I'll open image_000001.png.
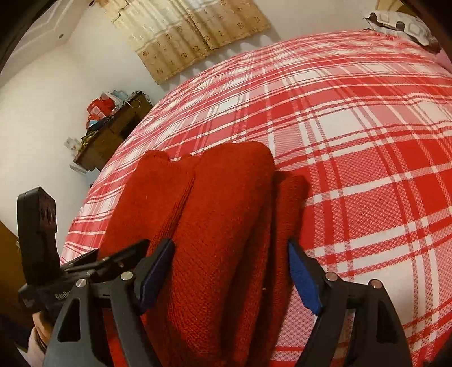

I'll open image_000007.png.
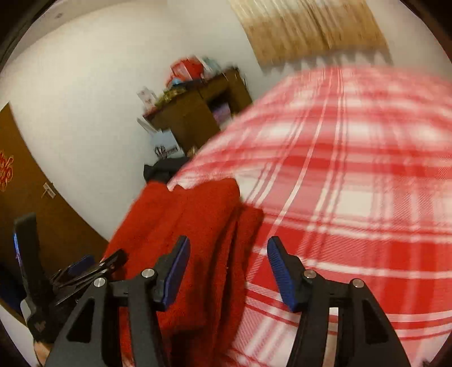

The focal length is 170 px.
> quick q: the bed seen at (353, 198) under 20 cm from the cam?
Yes
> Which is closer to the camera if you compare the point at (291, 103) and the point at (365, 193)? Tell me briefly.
The point at (365, 193) is nearer.
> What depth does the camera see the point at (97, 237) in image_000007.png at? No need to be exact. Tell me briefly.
About 125 cm from the camera.
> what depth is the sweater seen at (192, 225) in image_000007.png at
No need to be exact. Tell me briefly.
The depth is 18 cm.
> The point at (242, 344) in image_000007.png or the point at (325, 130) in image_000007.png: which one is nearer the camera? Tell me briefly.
Should be the point at (242, 344) in image_000007.png.
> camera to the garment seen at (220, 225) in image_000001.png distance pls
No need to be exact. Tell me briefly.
10 cm from the camera.
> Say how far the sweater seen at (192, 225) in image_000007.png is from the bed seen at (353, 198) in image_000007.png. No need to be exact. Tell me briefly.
About 17 cm.
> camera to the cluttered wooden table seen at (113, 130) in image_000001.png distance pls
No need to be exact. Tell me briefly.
That's 158 cm.
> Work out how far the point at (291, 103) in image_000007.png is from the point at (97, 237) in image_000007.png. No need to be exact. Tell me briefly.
The distance is about 173 cm.
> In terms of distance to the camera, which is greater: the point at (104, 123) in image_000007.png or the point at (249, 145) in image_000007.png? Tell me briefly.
The point at (104, 123) in image_000007.png, by depth.
